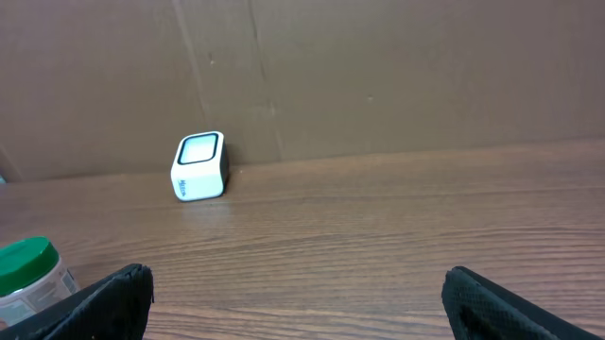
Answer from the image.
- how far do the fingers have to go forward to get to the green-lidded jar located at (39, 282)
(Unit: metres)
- ~0.167 metres.
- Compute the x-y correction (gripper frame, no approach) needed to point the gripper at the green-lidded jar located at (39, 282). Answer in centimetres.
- 27.5 centimetres left, 17.0 centimetres down.
